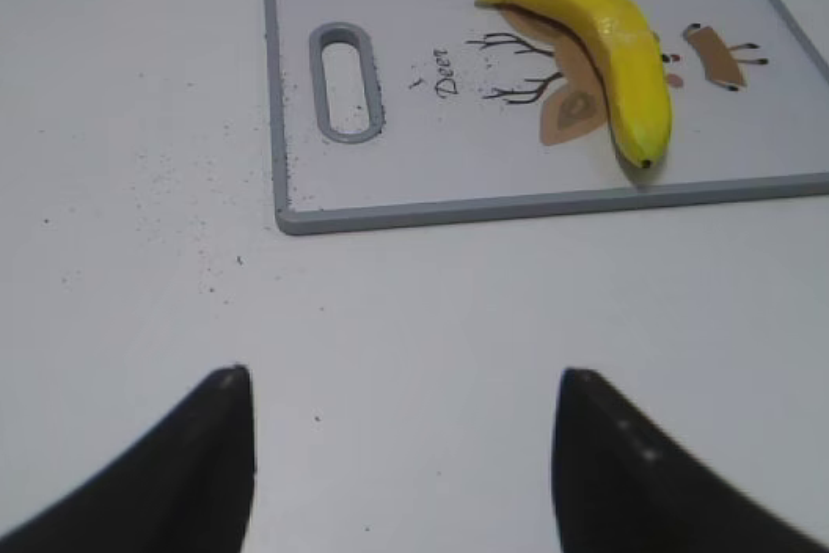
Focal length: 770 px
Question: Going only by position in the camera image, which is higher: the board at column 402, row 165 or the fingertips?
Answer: The board at column 402, row 165.

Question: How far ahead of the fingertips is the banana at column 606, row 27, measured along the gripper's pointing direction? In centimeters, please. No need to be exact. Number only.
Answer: 38

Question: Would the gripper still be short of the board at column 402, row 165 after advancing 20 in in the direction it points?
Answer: No.

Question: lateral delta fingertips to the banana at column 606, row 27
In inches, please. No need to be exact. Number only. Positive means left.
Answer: -5

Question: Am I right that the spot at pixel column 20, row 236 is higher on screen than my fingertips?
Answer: Yes.

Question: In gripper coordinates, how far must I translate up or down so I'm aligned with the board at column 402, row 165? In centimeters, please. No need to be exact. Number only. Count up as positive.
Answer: -5

